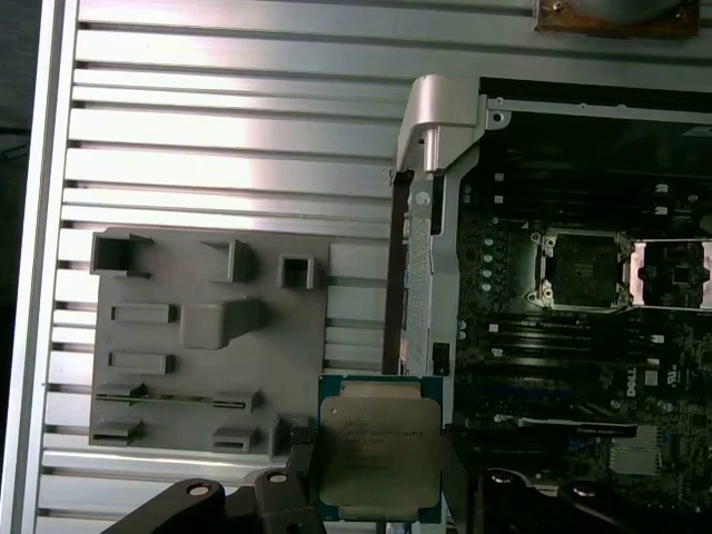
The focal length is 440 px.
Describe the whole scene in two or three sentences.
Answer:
A dark gripper holds a square computer processor with a metal lid above a ridged silver metal work surface. A grey moulded fixture with raised holders and slots sits on the left. On the right is an open computer chassis with a dark Dell motherboard and a processor socket.
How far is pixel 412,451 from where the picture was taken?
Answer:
6.0 in.
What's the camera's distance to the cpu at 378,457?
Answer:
6.0 in or so.
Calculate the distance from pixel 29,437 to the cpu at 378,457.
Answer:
Straight line: 17.0 in.
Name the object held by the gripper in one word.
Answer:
CPU
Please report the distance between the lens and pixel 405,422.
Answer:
Roughly 6.0 in from the viewpoint.
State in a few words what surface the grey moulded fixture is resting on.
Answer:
A ridged silver metal surface
